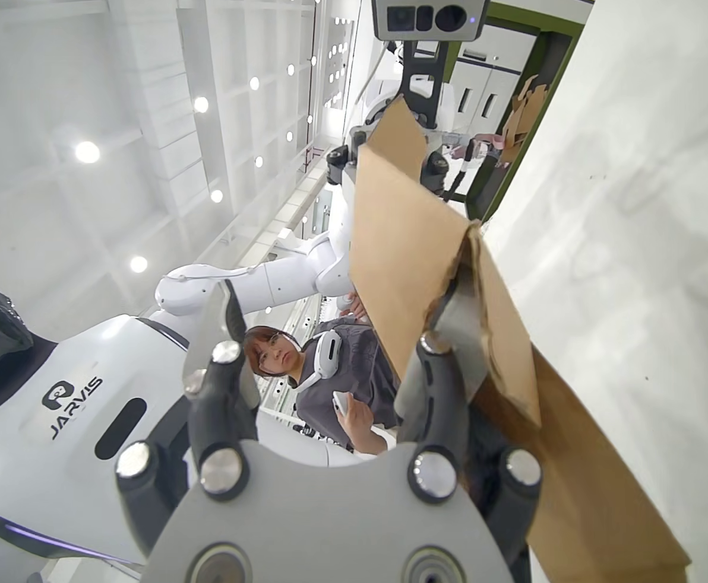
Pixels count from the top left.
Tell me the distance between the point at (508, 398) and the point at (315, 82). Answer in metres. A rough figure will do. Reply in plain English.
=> About 7.4 m.
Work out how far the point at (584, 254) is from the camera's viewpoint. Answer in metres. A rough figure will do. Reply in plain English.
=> It's roughly 0.3 m from the lens.
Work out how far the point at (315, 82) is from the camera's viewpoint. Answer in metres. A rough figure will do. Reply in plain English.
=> Approximately 5.7 m.
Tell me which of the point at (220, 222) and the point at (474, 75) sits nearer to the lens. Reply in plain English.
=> The point at (474, 75) is in front.
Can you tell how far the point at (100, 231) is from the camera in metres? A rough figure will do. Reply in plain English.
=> The camera is 3.4 m from the point at (100, 231).
